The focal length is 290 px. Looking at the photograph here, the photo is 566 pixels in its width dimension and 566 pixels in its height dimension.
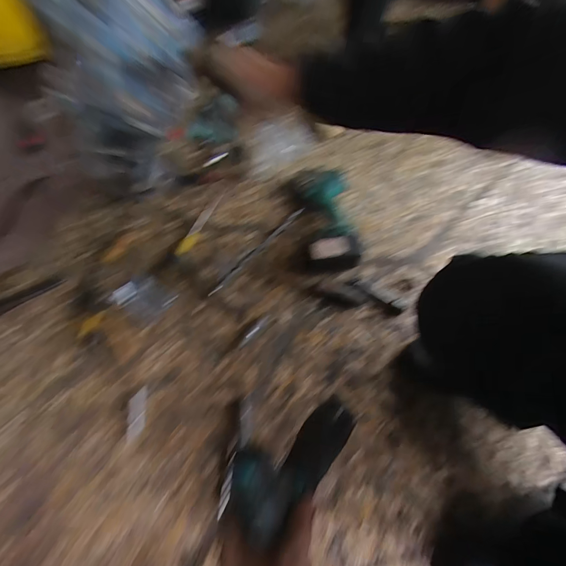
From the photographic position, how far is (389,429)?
1.759ft

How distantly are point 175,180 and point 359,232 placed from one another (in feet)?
1.585

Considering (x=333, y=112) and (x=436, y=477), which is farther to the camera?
(x=436, y=477)

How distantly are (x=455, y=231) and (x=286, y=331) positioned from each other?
18.62 inches

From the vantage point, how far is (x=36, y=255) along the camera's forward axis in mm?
683

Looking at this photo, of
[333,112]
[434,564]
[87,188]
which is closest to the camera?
[333,112]

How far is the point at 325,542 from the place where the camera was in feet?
1.565

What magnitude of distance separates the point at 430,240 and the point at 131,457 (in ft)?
2.527

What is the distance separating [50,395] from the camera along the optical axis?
22.27 inches

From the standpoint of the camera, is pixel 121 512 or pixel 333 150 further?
pixel 333 150

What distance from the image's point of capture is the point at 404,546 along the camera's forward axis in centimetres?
48.0

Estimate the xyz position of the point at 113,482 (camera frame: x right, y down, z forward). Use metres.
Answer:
(-0.300, 0.354, 0.512)

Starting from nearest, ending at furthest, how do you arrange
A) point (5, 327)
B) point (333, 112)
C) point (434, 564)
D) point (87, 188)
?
1. point (333, 112)
2. point (434, 564)
3. point (5, 327)
4. point (87, 188)

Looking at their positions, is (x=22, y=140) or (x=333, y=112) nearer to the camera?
(x=333, y=112)

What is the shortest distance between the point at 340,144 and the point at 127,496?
88.7 centimetres

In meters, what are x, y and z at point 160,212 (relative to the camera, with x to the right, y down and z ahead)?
(-0.303, -0.175, 0.714)

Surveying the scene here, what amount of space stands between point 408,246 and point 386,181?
0.196 m

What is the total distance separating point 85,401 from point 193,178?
1.849 ft

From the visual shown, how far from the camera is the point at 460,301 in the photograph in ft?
1.012

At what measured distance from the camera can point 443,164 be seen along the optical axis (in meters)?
0.772

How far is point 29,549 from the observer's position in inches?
18.78

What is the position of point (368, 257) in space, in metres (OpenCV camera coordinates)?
(0.197, -0.059, 0.665)

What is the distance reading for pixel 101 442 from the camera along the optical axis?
53.6 cm
